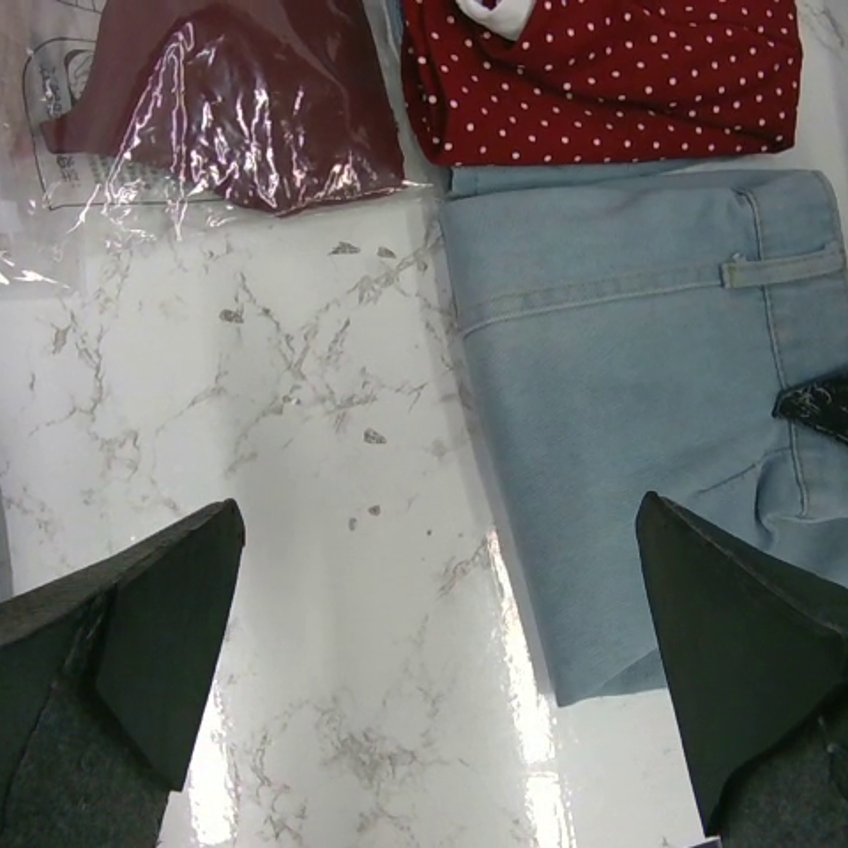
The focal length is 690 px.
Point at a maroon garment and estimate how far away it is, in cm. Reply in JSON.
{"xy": [255, 98], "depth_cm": 30.5}
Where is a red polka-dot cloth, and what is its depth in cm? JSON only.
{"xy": [605, 80], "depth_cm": 32.1}
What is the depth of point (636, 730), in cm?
33.3
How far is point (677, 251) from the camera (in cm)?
34.4
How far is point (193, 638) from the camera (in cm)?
12.1
